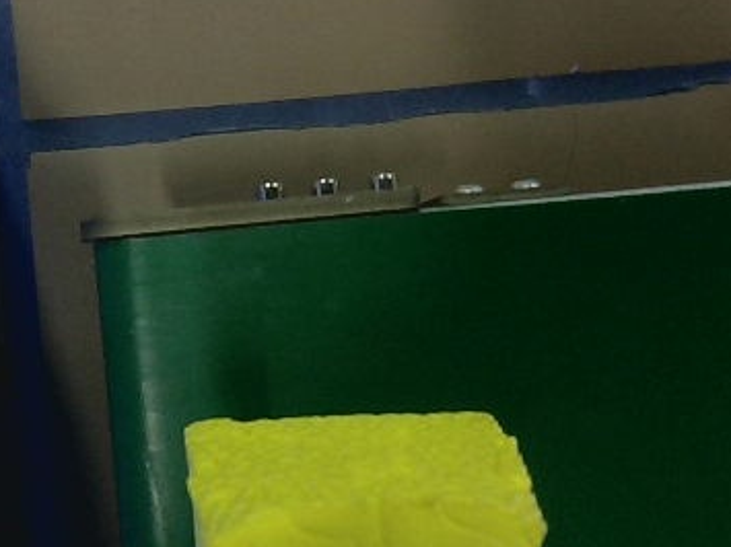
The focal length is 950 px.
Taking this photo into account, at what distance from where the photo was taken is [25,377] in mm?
282

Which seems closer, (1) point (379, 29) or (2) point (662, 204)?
(2) point (662, 204)

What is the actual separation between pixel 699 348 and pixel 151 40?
0.585 ft

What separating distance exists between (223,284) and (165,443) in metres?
0.040

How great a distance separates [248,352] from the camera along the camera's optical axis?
0.739ft

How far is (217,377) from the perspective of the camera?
22.5cm

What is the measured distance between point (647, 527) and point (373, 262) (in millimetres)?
93

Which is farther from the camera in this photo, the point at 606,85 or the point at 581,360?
the point at 606,85

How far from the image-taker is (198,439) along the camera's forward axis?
0.171 meters

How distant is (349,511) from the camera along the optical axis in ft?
0.473

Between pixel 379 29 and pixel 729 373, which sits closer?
pixel 729 373

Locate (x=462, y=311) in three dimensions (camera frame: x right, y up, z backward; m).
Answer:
(0.023, -0.009, -0.232)

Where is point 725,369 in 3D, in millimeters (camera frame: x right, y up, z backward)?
(88, -23, -240)

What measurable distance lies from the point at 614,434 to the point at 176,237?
116mm

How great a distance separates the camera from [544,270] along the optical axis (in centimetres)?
23.4

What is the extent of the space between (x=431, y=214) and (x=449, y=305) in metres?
0.022

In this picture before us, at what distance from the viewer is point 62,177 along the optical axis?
28.3 centimetres

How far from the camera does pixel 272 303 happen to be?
0.741 ft

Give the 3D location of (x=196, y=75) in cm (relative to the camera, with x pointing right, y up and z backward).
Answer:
(-5.2, 6.1, -28.9)

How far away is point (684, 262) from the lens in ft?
0.782

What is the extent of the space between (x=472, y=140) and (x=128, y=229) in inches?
4.85
